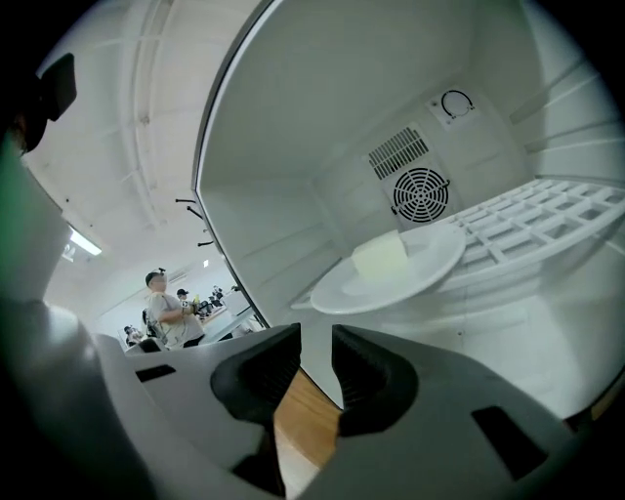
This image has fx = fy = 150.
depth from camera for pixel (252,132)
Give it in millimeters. Around 135 millimeters.
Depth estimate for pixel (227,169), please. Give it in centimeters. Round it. Around 17 centimeters.
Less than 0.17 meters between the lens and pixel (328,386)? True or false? False.
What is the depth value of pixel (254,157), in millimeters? Around 173 millimeters.
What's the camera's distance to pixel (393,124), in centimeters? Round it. Around 16 centimeters.
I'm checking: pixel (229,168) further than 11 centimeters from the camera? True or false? True.
